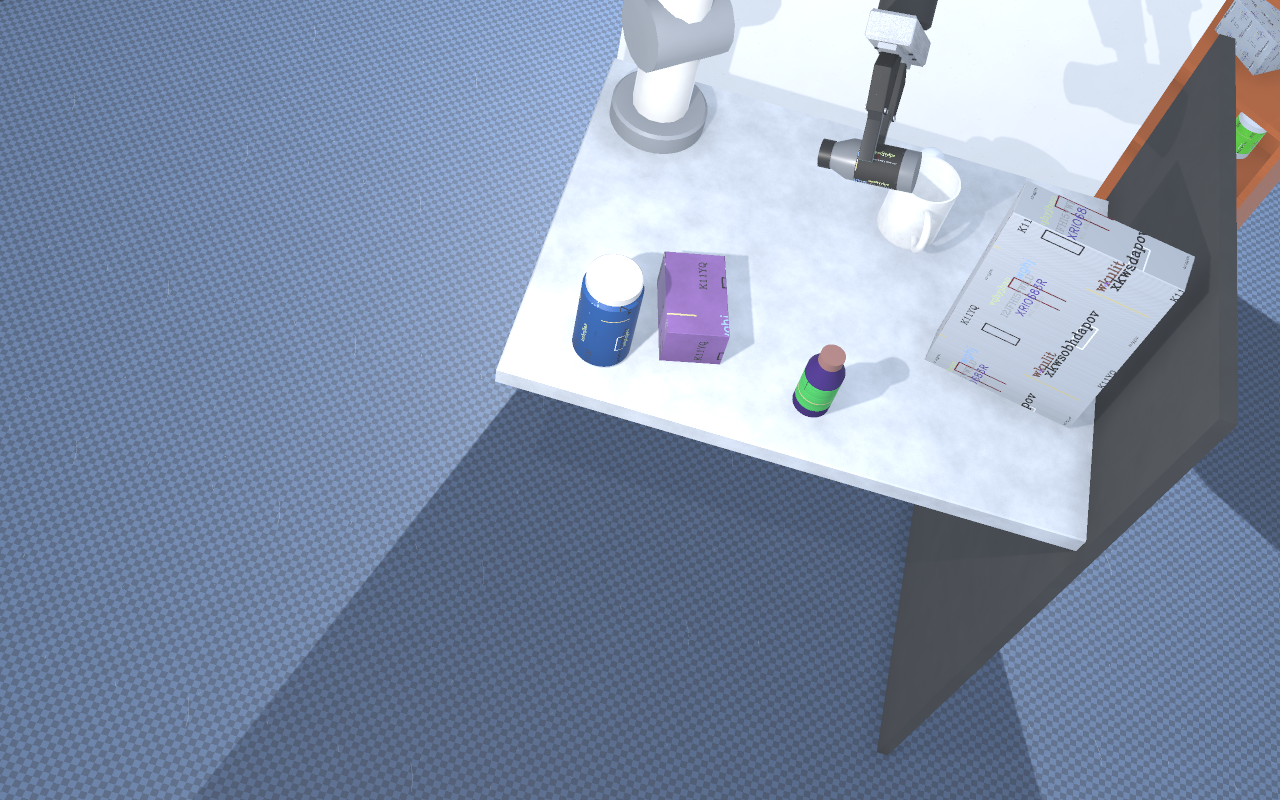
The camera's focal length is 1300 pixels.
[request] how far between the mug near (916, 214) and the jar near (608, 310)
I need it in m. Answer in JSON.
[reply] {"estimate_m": 0.47}
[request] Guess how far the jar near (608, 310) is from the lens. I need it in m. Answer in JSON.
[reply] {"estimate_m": 1.48}
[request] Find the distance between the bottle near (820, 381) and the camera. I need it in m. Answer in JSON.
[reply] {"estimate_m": 1.52}
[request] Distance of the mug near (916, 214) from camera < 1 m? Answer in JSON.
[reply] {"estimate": false}
